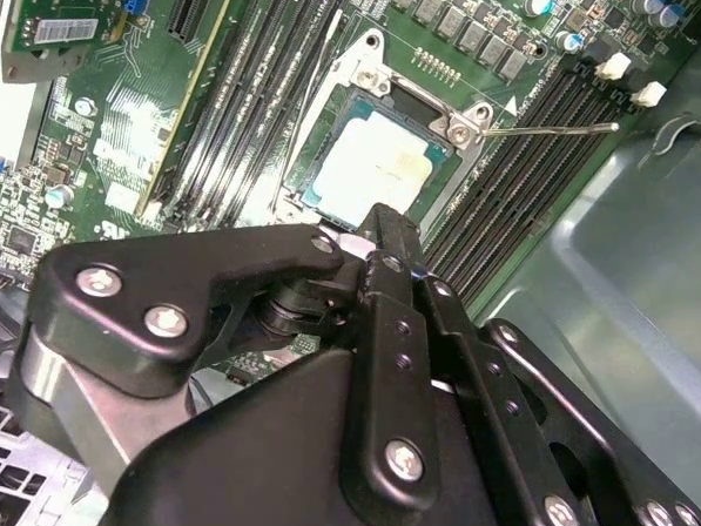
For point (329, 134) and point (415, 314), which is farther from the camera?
point (329, 134)

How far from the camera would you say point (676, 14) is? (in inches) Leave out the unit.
7.1

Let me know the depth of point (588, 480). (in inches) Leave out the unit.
3.7

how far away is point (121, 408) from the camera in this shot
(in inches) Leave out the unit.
2.5

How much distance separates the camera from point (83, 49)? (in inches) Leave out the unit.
6.6

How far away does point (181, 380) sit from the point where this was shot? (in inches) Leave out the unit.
2.7

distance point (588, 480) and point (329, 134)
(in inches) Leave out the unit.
6.3

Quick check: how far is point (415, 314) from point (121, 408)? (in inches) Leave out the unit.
2.3

